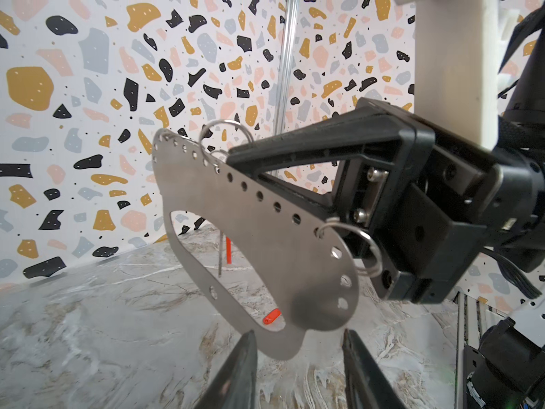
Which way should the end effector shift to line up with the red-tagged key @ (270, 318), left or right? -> Left.
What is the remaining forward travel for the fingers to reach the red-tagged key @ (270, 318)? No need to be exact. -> 27 centimeters.
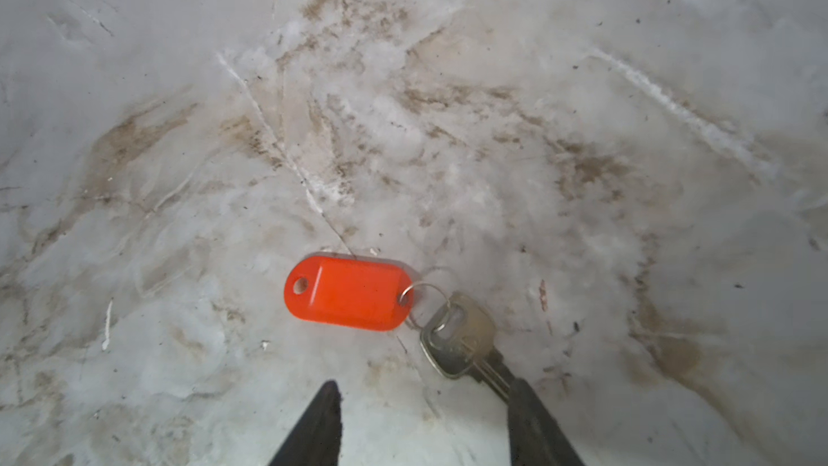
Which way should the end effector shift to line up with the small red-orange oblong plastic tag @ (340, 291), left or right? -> Left.
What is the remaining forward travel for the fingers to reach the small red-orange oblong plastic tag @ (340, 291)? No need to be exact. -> 4 centimeters.
